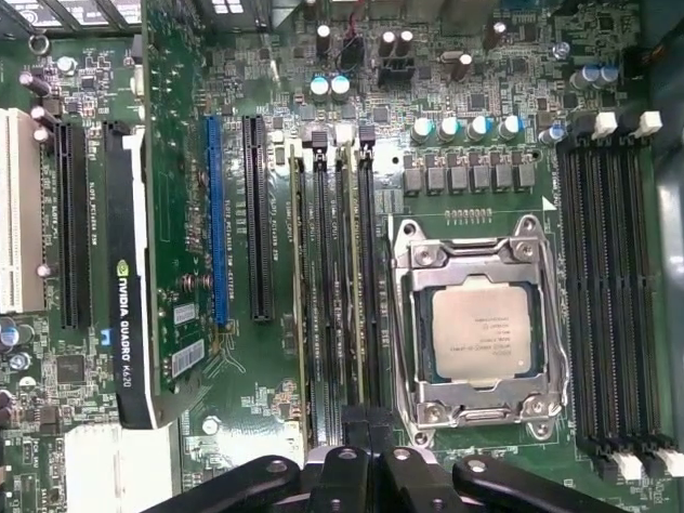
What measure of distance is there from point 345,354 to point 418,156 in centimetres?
9.6

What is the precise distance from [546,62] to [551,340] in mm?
131

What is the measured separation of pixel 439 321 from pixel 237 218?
102 millimetres

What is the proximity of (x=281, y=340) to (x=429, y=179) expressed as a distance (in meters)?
0.098

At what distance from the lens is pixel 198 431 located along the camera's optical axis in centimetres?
18.9

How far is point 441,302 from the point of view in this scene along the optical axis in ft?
0.621

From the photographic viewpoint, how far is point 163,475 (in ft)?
0.588

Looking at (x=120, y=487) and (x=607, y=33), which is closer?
(x=120, y=487)

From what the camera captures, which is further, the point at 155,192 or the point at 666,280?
the point at 666,280

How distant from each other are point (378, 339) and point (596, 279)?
10.4cm

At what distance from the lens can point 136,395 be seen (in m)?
0.122

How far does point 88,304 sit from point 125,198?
91 mm

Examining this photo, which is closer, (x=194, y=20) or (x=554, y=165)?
(x=194, y=20)

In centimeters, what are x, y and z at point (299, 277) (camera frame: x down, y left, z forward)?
(0.9, 1.8, 18.4)

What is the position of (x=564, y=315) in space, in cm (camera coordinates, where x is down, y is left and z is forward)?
(2.7, -10.3, 19.8)

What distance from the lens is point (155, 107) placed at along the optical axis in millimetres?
127

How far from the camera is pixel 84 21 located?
7.33 inches

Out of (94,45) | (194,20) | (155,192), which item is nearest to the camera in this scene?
(155,192)

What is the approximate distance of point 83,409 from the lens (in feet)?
0.616

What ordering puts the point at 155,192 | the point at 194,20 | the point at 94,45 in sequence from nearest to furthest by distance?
1. the point at 155,192
2. the point at 194,20
3. the point at 94,45

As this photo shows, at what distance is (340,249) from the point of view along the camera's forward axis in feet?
0.636

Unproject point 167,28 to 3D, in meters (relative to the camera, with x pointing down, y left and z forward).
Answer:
(-0.075, 0.057, 0.140)

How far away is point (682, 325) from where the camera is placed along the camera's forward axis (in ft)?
0.629
